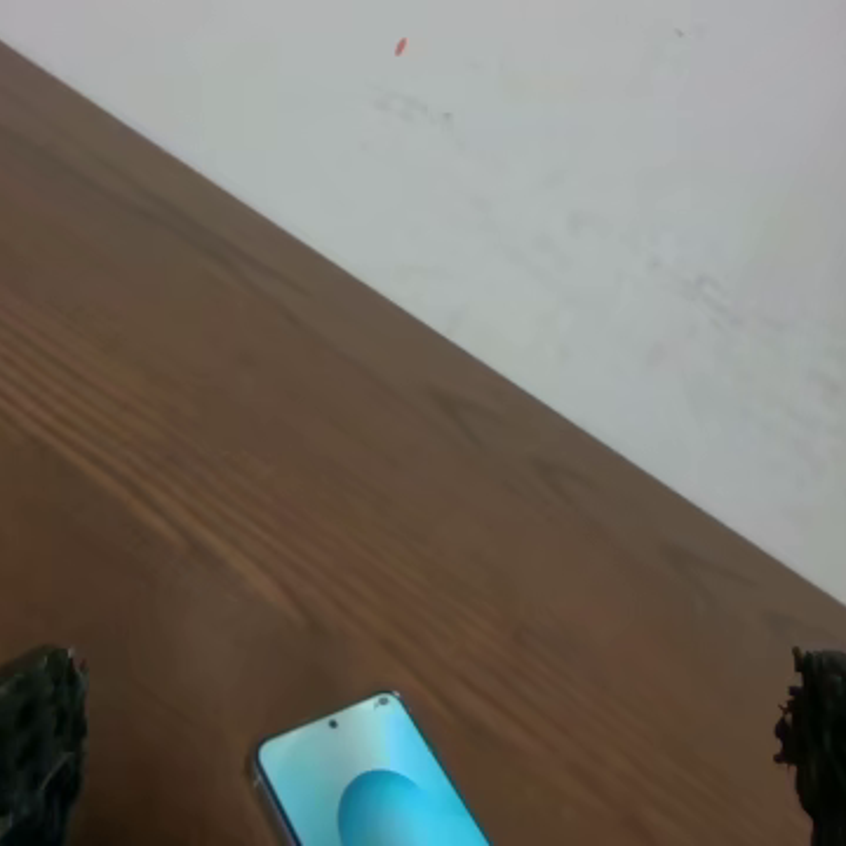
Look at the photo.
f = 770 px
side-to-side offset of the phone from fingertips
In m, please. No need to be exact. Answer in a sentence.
Taken left-right from the claw, the phone is located 0.03 metres left.
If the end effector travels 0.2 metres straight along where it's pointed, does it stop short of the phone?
No
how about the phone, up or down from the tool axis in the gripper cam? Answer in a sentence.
In this camera frame, the fingers aim at the phone once they move down.
